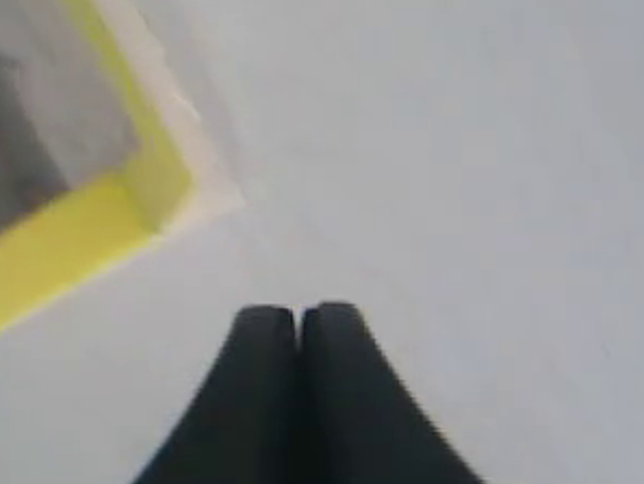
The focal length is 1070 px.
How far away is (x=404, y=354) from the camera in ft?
0.964

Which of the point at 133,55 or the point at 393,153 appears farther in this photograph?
the point at 393,153

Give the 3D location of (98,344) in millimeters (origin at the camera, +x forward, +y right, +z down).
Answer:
(292, -60, 27)

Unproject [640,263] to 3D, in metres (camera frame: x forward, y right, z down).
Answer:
(0.292, 0.084, 0.005)

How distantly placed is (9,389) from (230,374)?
208 millimetres

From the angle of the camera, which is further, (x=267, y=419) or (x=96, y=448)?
(x=96, y=448)

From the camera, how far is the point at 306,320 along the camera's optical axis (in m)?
0.116

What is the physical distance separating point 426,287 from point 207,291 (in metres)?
0.059

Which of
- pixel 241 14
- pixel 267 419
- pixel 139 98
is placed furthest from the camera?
pixel 241 14

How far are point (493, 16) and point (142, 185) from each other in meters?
0.150

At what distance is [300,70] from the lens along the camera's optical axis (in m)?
0.283

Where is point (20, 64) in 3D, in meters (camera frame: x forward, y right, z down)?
(0.105, -0.030, -0.018)

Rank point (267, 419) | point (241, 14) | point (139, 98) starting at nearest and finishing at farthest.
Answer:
point (267, 419) → point (139, 98) → point (241, 14)

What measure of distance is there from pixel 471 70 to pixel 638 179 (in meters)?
0.053

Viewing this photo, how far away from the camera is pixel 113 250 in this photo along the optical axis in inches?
5.99

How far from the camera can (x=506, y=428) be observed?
29.7 centimetres

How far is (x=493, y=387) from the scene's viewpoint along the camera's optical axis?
0.296 meters

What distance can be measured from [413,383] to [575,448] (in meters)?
0.046

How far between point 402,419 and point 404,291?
0.198 metres

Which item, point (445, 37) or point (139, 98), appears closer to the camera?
point (139, 98)

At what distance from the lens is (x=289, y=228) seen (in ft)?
0.946

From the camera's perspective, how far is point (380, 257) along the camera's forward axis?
29.0 cm

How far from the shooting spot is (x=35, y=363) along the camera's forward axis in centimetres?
29.2
